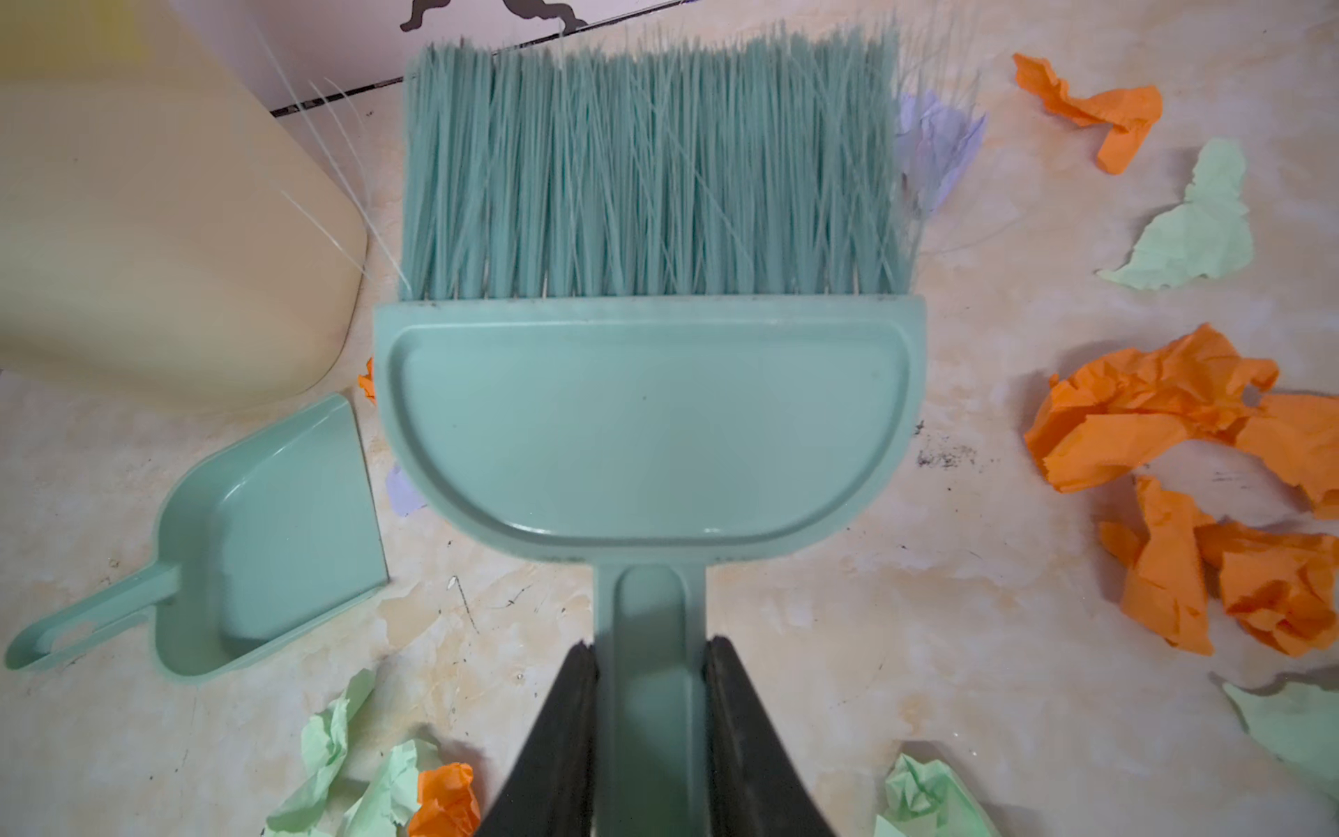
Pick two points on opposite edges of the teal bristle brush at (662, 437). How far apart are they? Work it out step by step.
Real size: about 11.3 cm
Opposite edges: (393, 449), (912, 427)
Size in pixels = sqrt((912 - 393)^2 + (449 - 427)^2) = 519 px
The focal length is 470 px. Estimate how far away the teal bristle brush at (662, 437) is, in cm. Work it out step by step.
Depth = focal length * real size / size in pixels = 470 * 11.3 / 519 = 10.2 cm
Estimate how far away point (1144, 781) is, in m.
0.171
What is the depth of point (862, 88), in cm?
11.1
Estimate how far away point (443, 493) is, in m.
0.101
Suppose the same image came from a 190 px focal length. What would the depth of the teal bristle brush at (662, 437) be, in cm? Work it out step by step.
Depth = focal length * real size / size in pixels = 190 * 11.3 / 519 = 4.1 cm
